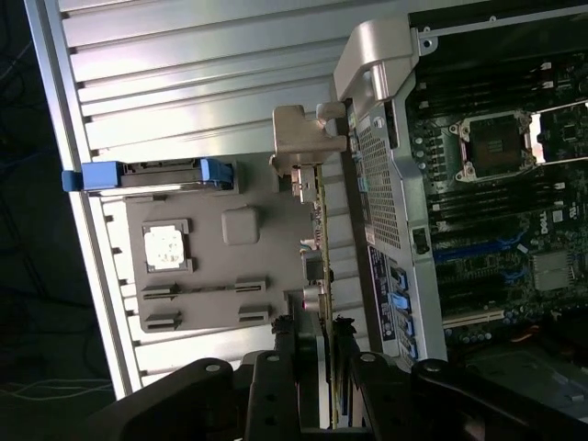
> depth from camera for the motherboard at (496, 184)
About 42.2 cm.
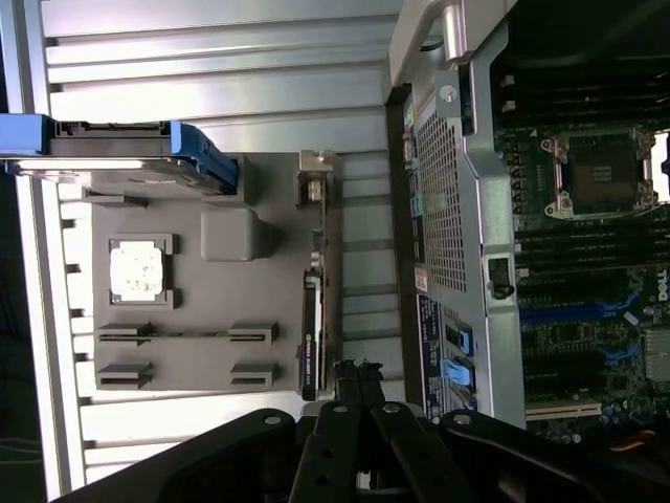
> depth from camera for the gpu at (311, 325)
About 28.7 cm.
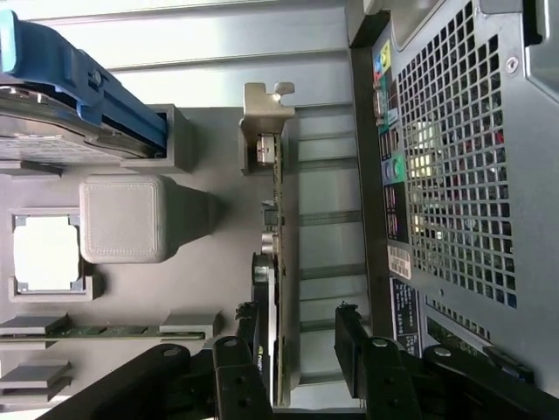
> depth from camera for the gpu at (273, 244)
About 17.3 cm.
